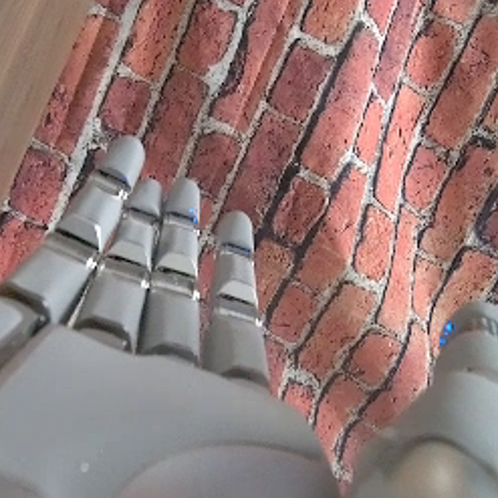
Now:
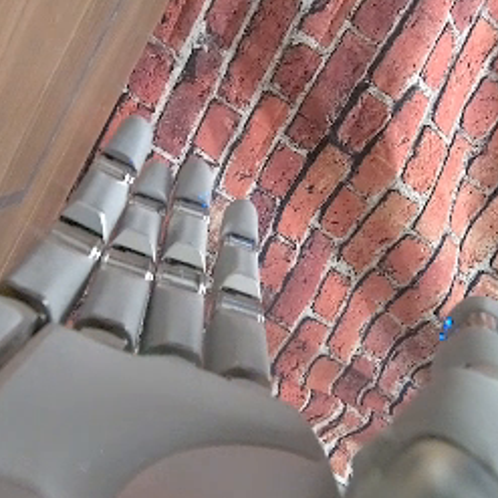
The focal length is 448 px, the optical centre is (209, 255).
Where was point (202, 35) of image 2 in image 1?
[98, 133]
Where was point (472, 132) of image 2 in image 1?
[417, 203]
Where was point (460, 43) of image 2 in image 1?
[388, 112]
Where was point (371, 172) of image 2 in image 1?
[318, 264]
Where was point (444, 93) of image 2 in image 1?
[381, 167]
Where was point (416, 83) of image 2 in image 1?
[350, 160]
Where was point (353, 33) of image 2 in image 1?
[272, 114]
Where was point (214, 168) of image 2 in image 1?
hidden
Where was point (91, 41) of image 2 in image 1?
out of view
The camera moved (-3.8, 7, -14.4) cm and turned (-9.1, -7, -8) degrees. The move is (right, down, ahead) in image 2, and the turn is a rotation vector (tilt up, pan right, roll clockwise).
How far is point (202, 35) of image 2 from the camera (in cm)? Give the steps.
In image 1: (98, 133)
Lens distortion: small, but non-square pixels can throw off triangulation
Depth by eye ≈ 74.8 cm
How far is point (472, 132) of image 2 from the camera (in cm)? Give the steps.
In image 1: (417, 203)
Lens distortion: small, but non-square pixels can throw off triangulation
Depth by eye ≈ 79.1 cm
